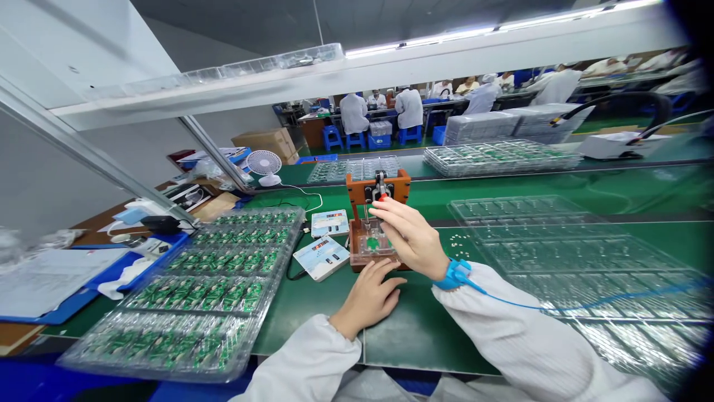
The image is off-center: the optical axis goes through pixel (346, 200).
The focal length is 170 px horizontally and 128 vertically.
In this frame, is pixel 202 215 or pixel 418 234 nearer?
pixel 418 234

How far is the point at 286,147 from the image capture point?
2.155m

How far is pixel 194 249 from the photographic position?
530 millimetres

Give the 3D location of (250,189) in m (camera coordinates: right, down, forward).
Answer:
(-0.520, -0.079, 0.945)

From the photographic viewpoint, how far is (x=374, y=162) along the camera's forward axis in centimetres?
105.0

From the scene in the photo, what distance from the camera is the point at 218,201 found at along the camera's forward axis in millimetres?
868

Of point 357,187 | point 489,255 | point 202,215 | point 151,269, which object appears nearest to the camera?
point 357,187

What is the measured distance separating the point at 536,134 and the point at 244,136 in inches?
121.64

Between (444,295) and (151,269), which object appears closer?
(444,295)

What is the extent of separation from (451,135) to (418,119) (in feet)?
4.825

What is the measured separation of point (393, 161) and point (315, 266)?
860 mm

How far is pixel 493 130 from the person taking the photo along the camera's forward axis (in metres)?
1.832

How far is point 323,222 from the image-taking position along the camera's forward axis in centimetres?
56.9

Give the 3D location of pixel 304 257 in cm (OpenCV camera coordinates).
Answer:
(-11.4, 19.9, 46.6)

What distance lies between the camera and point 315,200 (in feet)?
2.482

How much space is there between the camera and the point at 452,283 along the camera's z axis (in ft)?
0.739

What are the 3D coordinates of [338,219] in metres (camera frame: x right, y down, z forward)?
(-0.027, 0.081, 0.572)

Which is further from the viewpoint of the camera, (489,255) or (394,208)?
(489,255)

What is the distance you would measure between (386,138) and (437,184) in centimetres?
306.4

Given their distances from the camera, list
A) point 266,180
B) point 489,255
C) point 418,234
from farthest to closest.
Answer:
point 266,180 → point 489,255 → point 418,234

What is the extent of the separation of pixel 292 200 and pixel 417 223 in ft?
2.072

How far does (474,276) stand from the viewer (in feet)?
0.756

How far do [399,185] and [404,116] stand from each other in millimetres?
3562
